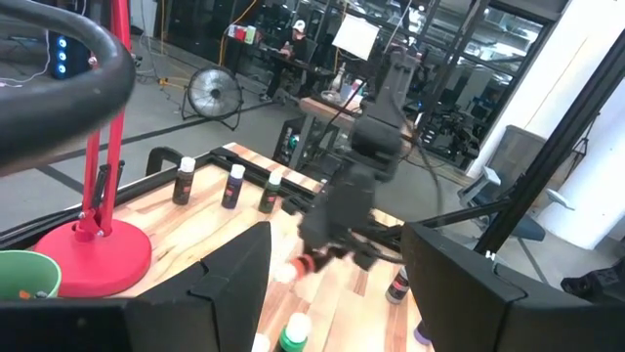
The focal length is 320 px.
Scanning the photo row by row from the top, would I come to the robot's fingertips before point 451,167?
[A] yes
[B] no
[B]
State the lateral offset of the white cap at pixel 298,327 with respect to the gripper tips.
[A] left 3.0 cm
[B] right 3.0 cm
[A]
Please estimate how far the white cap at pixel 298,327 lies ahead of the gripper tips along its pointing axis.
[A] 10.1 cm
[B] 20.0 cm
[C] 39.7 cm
[B]
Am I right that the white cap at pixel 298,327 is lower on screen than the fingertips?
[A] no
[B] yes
[B]
